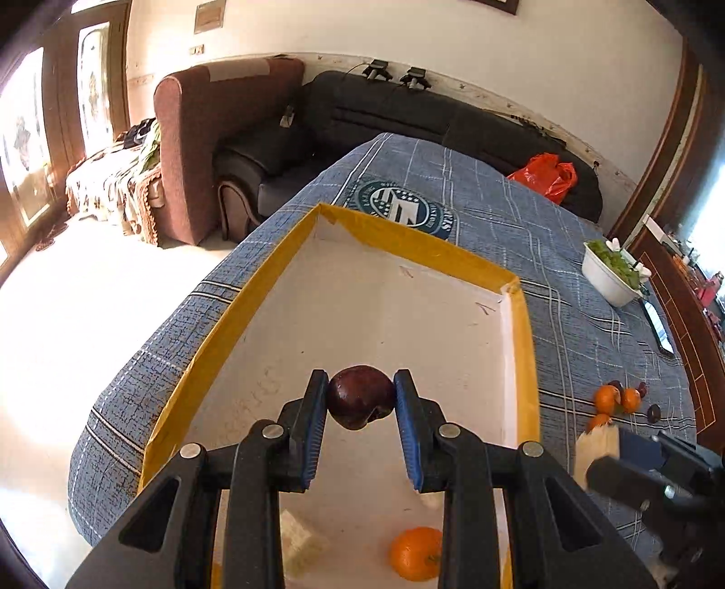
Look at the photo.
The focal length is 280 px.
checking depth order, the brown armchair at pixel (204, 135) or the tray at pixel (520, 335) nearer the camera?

The nearer to the camera, of the brown armchair at pixel (204, 135) and the tray at pixel (520, 335), is the tray.

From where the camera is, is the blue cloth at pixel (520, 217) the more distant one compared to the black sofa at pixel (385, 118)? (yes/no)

No

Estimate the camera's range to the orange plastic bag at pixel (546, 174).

The camera is separated from the orange plastic bag at pixel (546, 174) by 85.9 cm.

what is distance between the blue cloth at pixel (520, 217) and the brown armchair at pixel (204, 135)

The distance from the blue cloth at pixel (520, 217) to the brown armchair at pixel (204, 135) is 120.0 cm.

